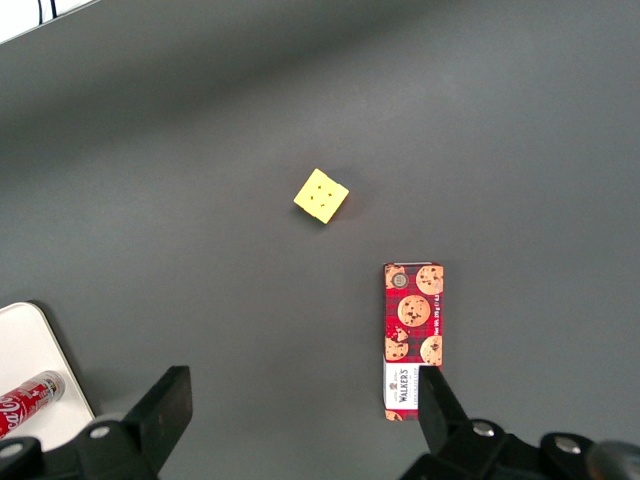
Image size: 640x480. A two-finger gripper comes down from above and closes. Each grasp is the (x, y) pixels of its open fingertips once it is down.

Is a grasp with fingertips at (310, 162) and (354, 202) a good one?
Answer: Yes

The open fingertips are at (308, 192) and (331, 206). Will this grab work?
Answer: No

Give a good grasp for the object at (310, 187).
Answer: [[300, 181], [343, 212]]

